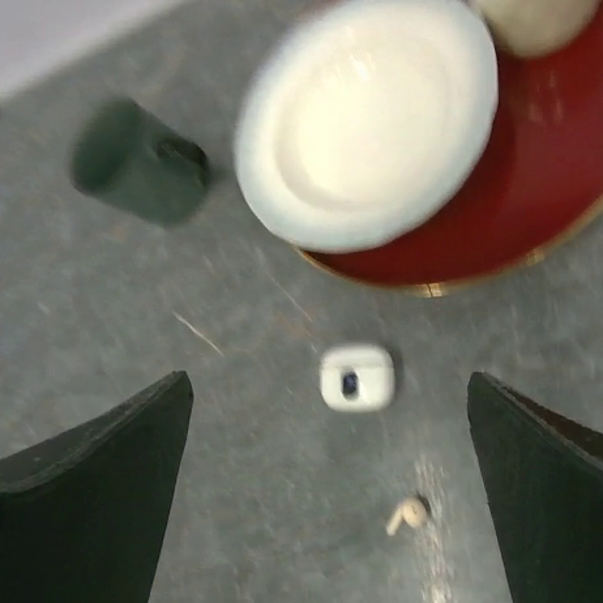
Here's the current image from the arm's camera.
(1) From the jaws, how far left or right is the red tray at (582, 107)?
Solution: About 16.8 centimeters to the right, I think.
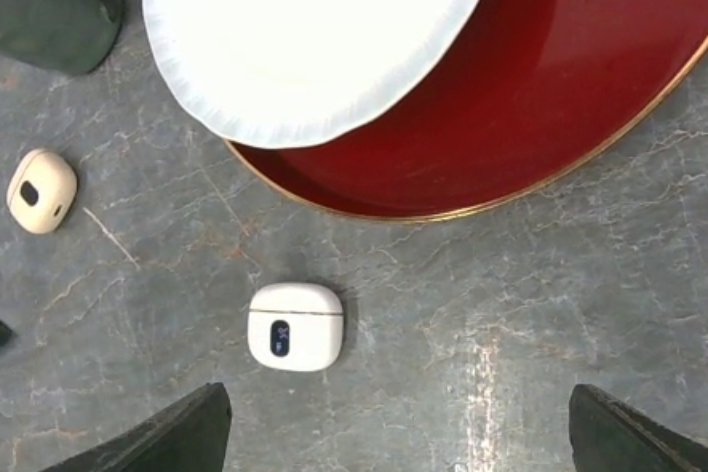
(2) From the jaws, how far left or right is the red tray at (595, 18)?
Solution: About 8.6 centimeters to the right, I think.
